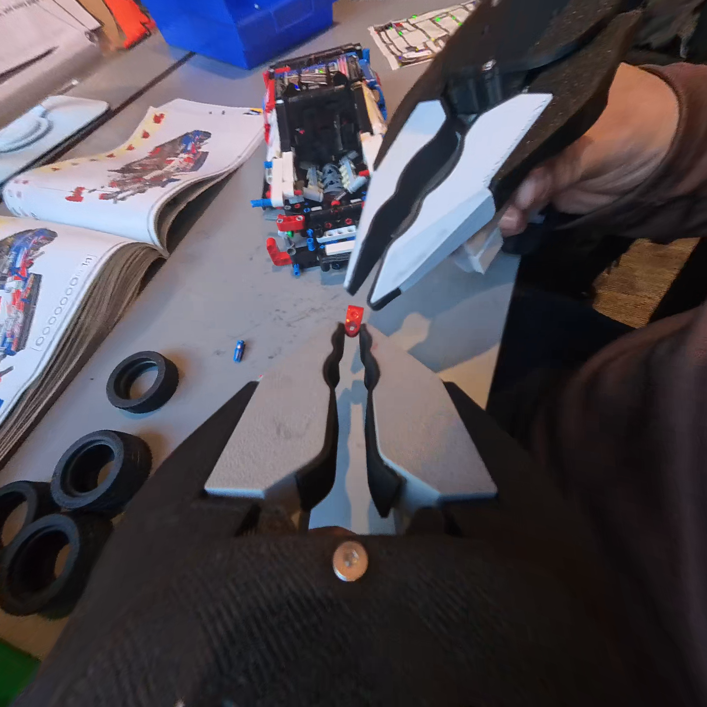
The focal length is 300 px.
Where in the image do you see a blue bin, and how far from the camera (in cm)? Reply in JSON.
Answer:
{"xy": [245, 27], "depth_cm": 40.7}

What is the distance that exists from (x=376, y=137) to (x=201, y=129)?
28.6 centimetres

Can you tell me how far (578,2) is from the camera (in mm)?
112

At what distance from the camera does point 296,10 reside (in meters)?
0.44

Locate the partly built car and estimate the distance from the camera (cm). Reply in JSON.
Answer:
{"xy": [321, 153], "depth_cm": 24.0}

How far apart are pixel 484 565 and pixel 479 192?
0.397ft

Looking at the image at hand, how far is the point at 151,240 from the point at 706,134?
1.238ft

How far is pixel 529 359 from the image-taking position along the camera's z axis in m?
0.28

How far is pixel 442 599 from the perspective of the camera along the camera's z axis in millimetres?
45

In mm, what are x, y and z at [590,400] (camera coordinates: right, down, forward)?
(160, 32, 200)

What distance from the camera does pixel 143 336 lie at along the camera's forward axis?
0.774 ft

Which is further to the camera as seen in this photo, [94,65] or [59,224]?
[94,65]

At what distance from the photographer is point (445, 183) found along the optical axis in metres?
0.12

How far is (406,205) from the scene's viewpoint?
0.15 meters

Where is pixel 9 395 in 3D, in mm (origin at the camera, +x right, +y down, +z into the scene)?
(-234, 28, 202)

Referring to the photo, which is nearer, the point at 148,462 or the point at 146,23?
the point at 148,462

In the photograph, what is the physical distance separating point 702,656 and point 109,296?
373mm

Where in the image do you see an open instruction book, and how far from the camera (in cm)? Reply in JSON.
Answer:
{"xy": [115, 172], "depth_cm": 30.7}

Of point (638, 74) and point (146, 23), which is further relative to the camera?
point (146, 23)

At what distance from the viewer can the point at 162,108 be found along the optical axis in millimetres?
412
